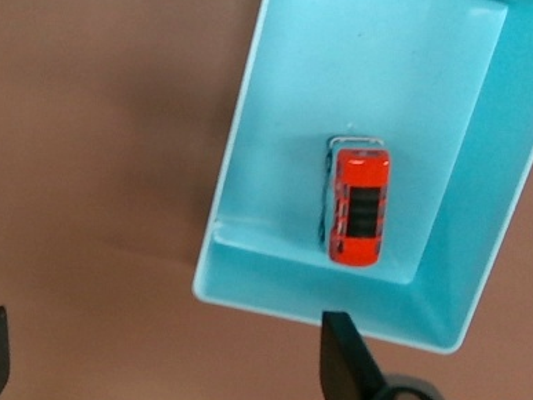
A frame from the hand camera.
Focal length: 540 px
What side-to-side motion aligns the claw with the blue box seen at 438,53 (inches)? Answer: Right by 9.4 in.
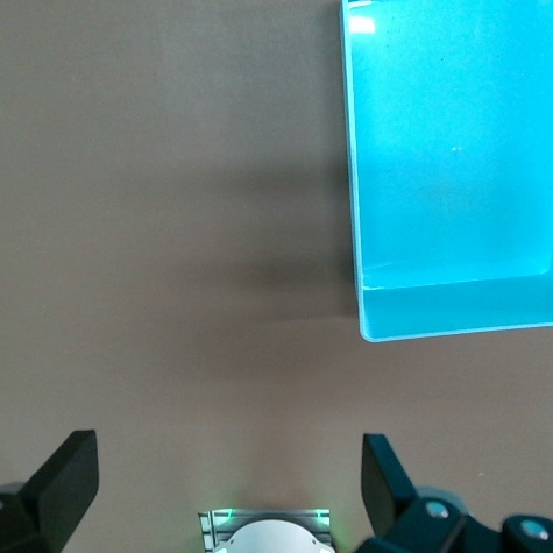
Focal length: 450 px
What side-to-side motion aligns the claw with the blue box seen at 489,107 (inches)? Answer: Right by 9.5 in.
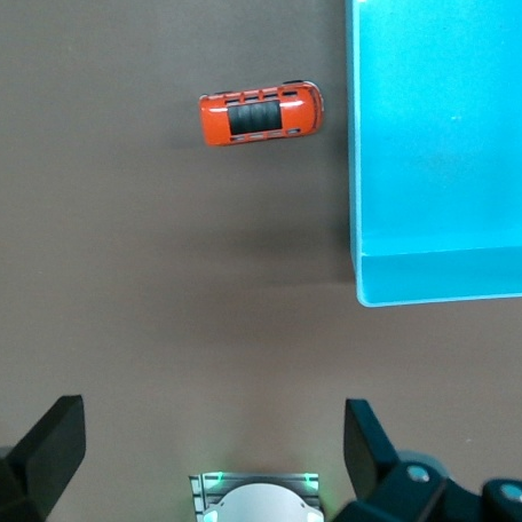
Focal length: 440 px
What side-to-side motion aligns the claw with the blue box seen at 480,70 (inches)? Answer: Right by 9.8 in.
